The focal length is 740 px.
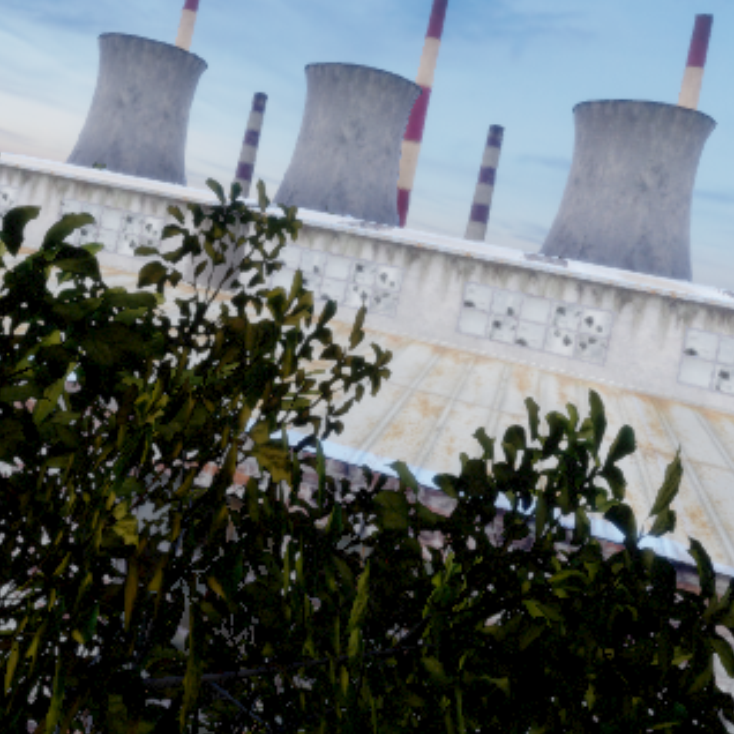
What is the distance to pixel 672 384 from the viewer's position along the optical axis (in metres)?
28.1

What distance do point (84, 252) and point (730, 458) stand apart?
9712 mm

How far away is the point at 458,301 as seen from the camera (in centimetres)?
2940

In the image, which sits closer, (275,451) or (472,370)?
(275,451)

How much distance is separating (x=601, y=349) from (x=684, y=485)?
120ft

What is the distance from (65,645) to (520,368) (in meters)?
9.57

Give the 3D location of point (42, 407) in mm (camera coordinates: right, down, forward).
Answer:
(-1151, 124, 2598)

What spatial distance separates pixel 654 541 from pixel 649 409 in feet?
16.2

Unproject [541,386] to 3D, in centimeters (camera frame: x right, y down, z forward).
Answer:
(261, 17, 1175)

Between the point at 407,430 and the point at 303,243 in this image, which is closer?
the point at 407,430

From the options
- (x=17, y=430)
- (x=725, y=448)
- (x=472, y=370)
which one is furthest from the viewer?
(x=472, y=370)

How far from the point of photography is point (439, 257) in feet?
96.4

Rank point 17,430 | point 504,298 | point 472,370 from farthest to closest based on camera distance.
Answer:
point 504,298
point 472,370
point 17,430

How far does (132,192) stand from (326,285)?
14.9 m

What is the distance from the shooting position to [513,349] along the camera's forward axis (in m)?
29.1

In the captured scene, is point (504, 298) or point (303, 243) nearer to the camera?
point (303, 243)

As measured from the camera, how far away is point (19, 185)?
3330 centimetres

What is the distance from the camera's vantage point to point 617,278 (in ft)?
95.4

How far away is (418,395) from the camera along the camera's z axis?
9.99 m

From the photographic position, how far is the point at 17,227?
6.39 feet

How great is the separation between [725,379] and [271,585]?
147 feet

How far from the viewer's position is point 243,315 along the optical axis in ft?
14.5

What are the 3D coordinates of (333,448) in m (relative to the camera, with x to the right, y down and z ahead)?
(-0.36, 0.73, 7.62)
